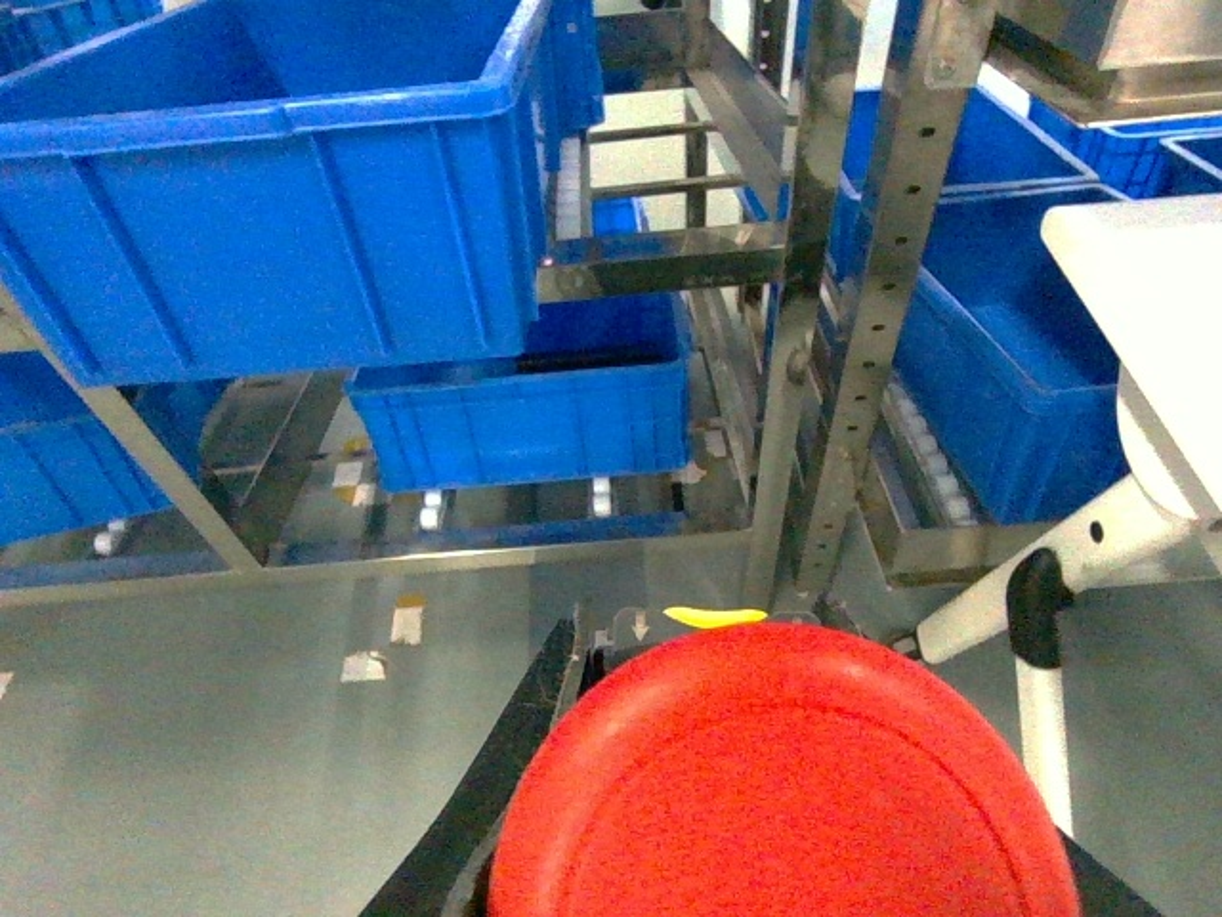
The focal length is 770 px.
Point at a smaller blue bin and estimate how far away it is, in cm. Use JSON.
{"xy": [518, 419], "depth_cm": 95.9}
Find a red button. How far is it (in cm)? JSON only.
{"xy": [783, 784], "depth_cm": 6.0}
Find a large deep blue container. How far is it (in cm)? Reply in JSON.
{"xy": [268, 190], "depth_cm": 43.1}
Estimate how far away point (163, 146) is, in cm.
40.0
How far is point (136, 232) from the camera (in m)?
0.447
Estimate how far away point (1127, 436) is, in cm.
53.6
